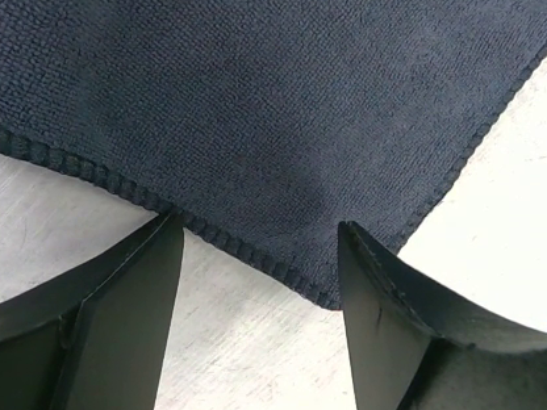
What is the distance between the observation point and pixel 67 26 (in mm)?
105

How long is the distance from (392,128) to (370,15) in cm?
3.7

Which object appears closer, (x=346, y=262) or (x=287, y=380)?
(x=346, y=262)

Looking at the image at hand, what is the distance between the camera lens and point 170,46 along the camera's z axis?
0.391 ft

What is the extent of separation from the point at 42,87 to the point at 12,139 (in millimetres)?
14

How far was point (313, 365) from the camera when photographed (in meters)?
0.222

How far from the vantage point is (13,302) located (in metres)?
0.086

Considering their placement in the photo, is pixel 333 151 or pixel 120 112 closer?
pixel 120 112

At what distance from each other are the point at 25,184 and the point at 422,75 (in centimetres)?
11.3

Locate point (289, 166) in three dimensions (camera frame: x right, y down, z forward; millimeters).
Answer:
(5, -12, 152)

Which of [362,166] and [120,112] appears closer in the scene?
[120,112]

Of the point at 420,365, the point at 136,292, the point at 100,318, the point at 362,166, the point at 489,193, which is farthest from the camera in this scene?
the point at 489,193

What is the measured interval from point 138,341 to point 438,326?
0.210 feet

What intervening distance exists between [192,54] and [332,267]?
3.43 inches

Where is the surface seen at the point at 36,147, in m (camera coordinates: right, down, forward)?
(-0.053, -0.013, 0.115)

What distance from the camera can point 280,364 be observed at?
21.2cm

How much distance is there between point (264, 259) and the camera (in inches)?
6.52

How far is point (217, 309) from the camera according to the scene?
18.0cm

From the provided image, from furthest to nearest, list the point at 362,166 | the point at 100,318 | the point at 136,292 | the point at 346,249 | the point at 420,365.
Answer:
1. the point at 362,166
2. the point at 346,249
3. the point at 136,292
4. the point at 100,318
5. the point at 420,365

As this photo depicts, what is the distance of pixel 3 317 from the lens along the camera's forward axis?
7.8 centimetres

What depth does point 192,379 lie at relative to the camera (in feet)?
0.641

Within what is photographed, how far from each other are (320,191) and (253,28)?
0.057m

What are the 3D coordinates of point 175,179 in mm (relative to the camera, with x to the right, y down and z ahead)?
(-26, -7, 140)
